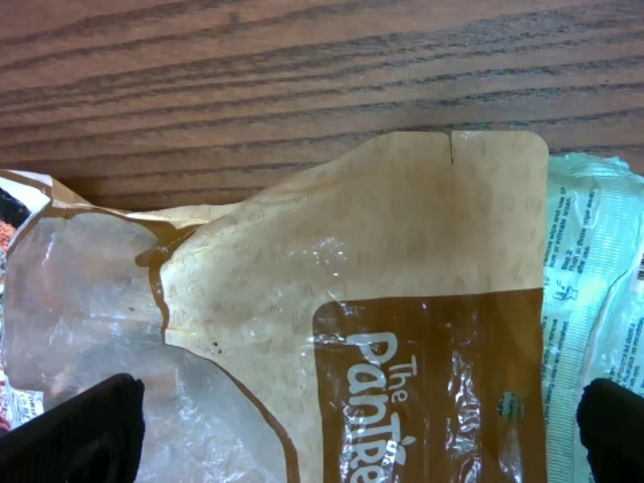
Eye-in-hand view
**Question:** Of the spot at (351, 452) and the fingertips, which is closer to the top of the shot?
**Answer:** The fingertips.

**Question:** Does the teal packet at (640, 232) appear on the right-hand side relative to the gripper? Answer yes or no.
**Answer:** Yes.

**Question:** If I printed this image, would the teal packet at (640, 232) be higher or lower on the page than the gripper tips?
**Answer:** Higher.

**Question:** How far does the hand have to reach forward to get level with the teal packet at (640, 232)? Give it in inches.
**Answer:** 1.6 in.

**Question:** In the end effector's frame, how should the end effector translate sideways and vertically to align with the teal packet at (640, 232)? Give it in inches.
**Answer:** Right: 2.9 in / up: 0.9 in.

